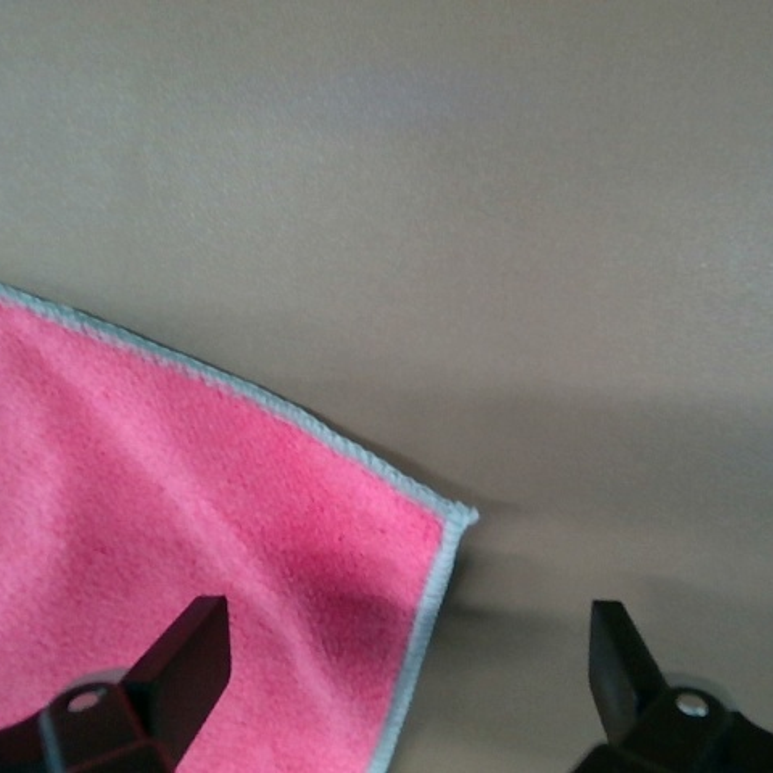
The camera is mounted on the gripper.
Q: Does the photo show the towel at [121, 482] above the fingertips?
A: Yes
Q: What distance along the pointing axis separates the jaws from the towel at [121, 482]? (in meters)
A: ~0.017 m
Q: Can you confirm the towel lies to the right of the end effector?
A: No
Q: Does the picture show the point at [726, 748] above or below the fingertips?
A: Below
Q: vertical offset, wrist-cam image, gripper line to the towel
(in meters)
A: 0.032 m up
